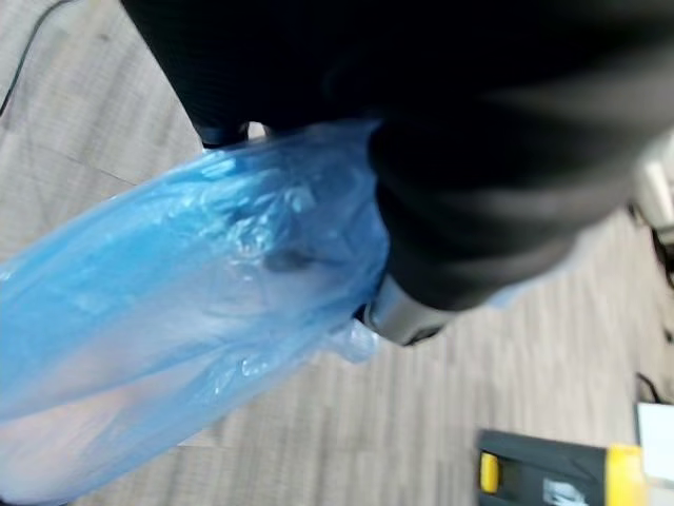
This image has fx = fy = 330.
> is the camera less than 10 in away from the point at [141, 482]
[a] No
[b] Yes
[a]
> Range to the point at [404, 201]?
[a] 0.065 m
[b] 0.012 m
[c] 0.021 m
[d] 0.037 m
[a]
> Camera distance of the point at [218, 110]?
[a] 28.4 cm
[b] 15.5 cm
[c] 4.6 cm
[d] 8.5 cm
[d]
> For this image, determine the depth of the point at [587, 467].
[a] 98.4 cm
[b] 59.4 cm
[a]
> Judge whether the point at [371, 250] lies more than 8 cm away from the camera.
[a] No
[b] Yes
[b]
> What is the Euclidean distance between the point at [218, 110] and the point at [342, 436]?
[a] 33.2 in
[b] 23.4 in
[a]
